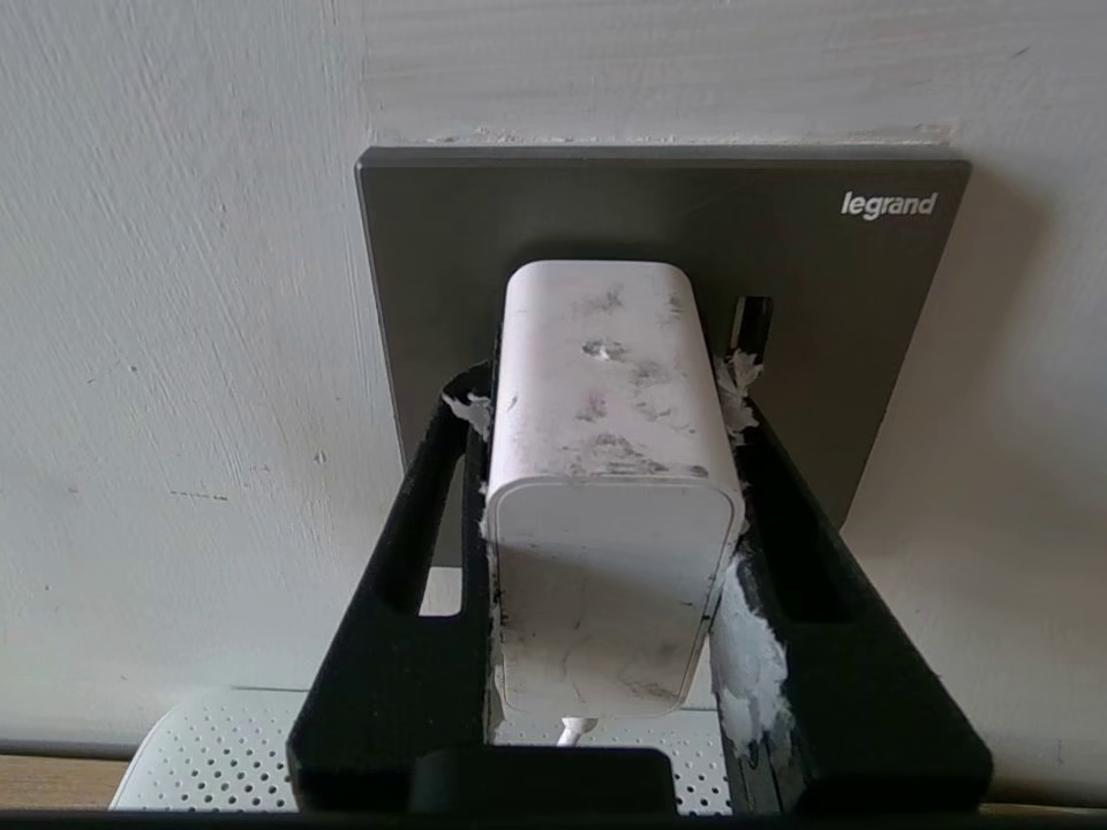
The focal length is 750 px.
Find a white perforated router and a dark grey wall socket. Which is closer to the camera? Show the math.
White perforated router: at (614, 508), depth ≈ 8.7 cm
Dark grey wall socket: at (778, 223), depth ≈ 10.8 cm
Compare the depths: 8.7 < 10.8
Answer: white perforated router
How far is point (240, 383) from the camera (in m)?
0.142
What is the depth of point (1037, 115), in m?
0.104
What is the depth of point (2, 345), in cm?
14.1
